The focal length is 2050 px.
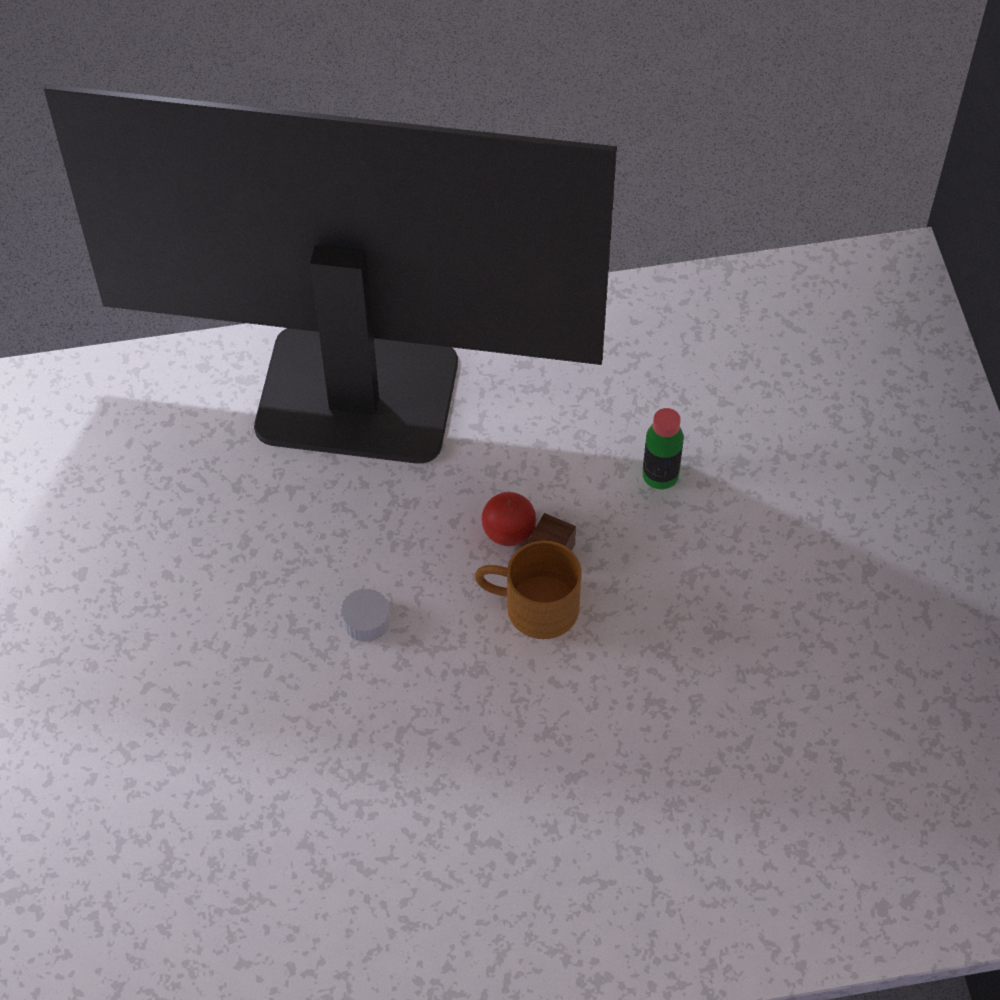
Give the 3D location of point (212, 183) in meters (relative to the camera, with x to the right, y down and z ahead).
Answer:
(-0.296, -0.326, 2.114)

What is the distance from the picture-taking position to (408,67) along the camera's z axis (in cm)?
382.0

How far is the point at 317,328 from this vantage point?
2302 millimetres

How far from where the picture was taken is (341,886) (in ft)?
6.85

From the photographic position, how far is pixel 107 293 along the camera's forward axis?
2.31m

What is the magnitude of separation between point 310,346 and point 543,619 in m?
0.47

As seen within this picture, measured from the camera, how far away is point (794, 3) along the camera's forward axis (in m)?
3.90

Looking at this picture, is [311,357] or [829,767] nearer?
[829,767]

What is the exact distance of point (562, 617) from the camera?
220.8cm

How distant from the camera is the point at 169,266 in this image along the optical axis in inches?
88.39

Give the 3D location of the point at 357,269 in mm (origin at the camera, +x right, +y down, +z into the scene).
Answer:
(-150, -242, 2157)

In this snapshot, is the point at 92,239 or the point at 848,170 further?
the point at 848,170

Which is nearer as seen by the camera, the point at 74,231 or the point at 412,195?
the point at 412,195

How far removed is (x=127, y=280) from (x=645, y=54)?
180.0cm

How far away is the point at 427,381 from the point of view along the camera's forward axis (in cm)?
241.0

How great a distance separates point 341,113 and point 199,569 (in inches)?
65.72

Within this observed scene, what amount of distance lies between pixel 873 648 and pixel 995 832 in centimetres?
23.9
